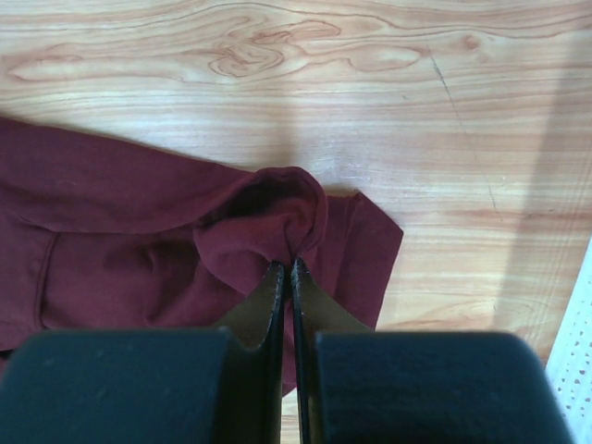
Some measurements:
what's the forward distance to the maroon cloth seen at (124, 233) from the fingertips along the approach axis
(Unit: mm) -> 71
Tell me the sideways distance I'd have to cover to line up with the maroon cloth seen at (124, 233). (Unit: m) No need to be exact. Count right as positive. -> -0.11
